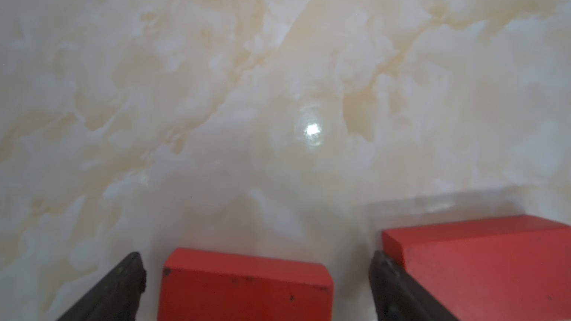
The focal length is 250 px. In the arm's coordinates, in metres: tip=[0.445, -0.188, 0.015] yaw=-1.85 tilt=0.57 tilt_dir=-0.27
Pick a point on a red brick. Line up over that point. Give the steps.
Red brick: at (245, 306)
Where the gripper would land: (258, 267)
Offset right in the picture ≈ -0.005 m
Offset up in the picture ≈ -0.009 m
Picture right, in the arm's axes = (cos(yaw), sin(yaw)) = (cos(-1.85), sin(-1.85)) = (-0.276, -0.961)
Picture up, in the arm's axes = (-sin(yaw), cos(yaw)) = (0.961, -0.276)
Move = offset right · picture right + offset up · picture up = -0.005 · (-0.276, -0.961) + (-0.009) · (0.961, -0.276) = (-0.007, 0.007) m
New position = tip + move = (0.445, -0.188) + (-0.007, 0.007) = (0.438, -0.181) m
Distance to move = √((-0.007)² + 0.007²) = 0.010 m
Lined up before the move (within 0.02 m)? 0.010 < 0.02, so yes
